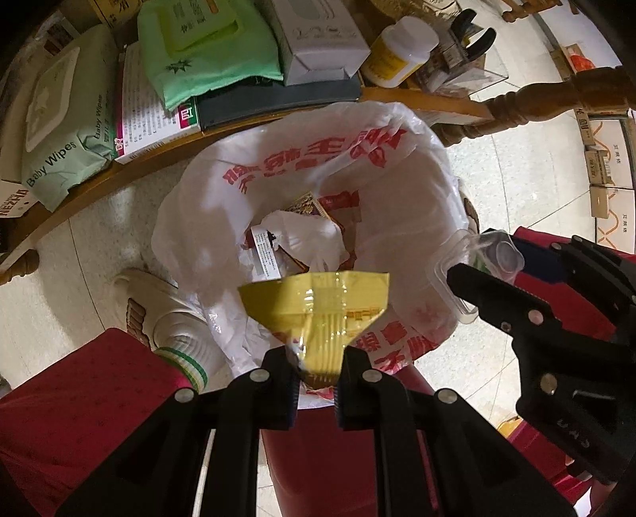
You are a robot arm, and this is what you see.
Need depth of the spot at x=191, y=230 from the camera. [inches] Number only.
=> 5.8
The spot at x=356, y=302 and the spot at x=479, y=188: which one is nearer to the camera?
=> spot at x=356, y=302
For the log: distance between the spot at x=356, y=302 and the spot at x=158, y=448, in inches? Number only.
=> 2.8
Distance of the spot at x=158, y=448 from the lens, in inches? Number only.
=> 1.7
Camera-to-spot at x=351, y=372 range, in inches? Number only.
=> 3.1
